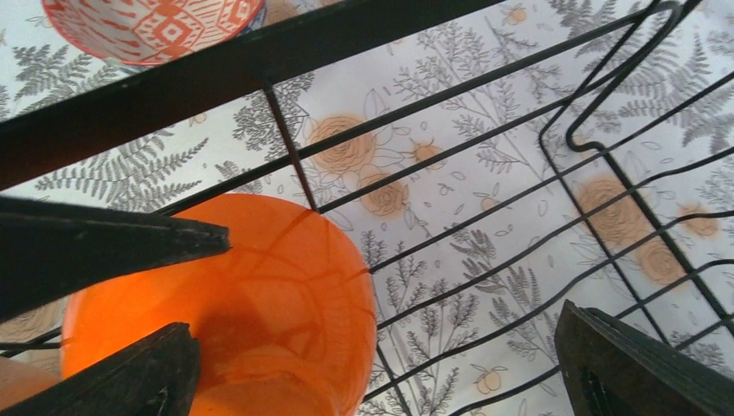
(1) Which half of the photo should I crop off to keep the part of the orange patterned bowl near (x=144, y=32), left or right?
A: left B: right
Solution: B
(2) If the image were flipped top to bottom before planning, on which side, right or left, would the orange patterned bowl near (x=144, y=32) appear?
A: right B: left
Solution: B
